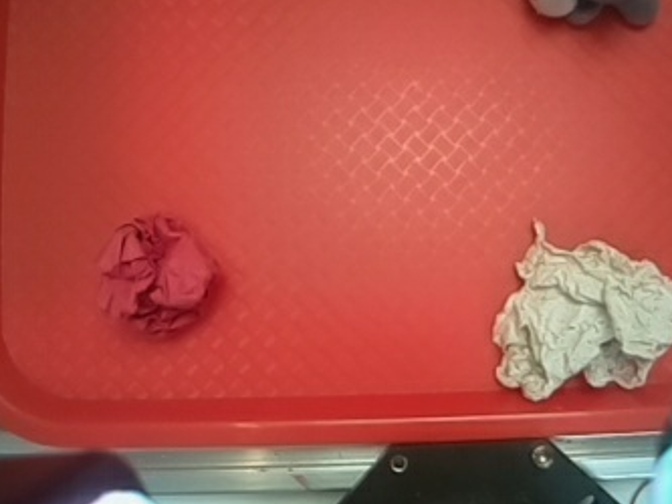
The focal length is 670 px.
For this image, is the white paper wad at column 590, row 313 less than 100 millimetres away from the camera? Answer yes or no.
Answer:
no
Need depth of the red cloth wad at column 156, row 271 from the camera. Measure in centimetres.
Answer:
30.8 centimetres, roughly.
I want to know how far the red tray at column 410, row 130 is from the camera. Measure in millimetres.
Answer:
That's 315 millimetres.
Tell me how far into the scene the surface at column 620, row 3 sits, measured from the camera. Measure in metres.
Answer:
It's 0.302 metres away.
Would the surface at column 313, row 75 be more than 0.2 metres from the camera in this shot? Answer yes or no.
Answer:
yes
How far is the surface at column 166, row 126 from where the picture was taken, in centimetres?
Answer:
That's 32.9 centimetres.
